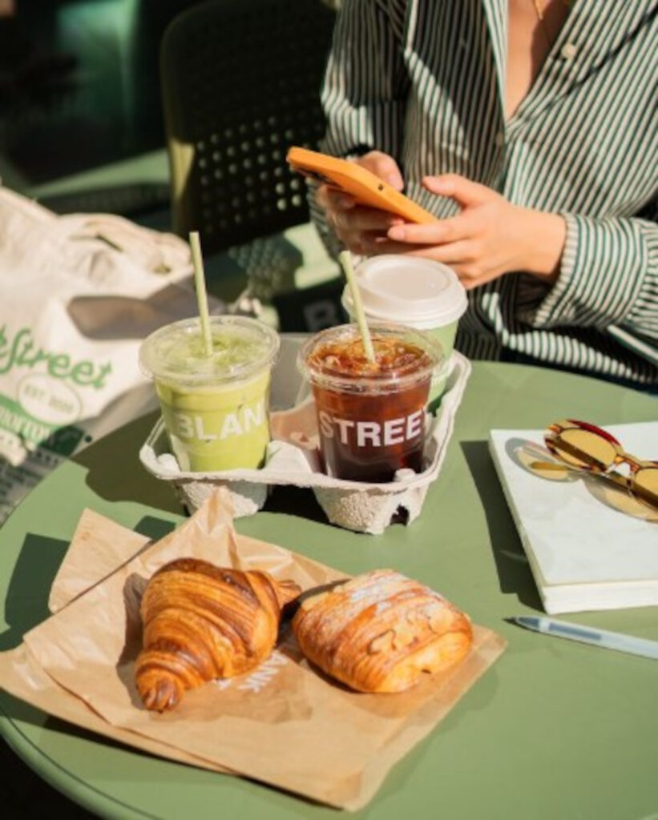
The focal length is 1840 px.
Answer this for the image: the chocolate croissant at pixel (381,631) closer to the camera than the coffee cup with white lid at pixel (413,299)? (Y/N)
Y

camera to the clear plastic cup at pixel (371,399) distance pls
Depth: 1.28 metres.

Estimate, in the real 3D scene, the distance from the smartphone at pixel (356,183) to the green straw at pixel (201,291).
~0.16 metres

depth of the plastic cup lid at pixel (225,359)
About 1.32 metres.

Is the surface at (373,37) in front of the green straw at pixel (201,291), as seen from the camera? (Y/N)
N

